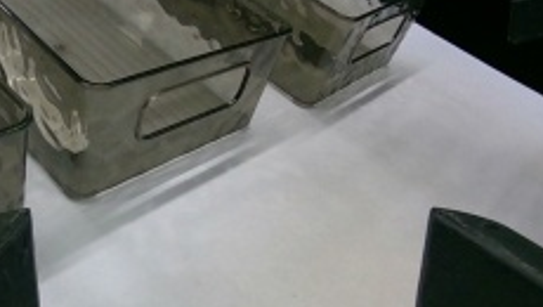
Prompt: In this image, is the surface at (400,263) over 0.13m away from the camera?
Response: Yes.

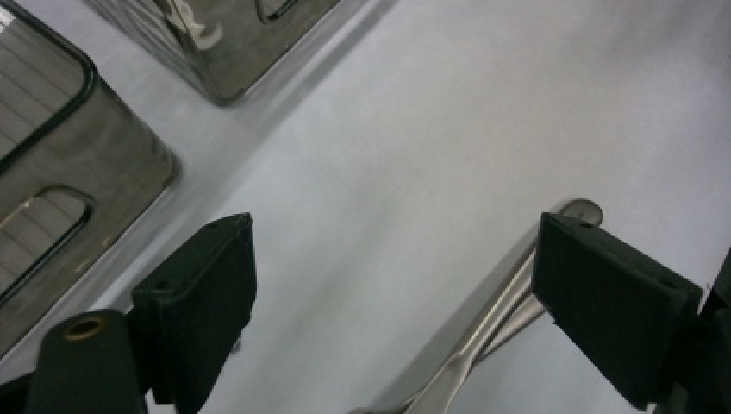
Prompt: In this image, is the surface at (133,173) over 0.1m away from the camera?
Response: Yes.

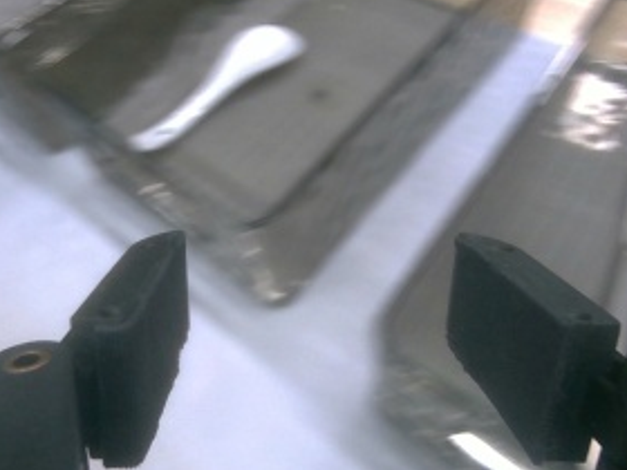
Prompt: In this image, is the surface at (325,464) over 0.1m away from the camera?
Response: Yes.

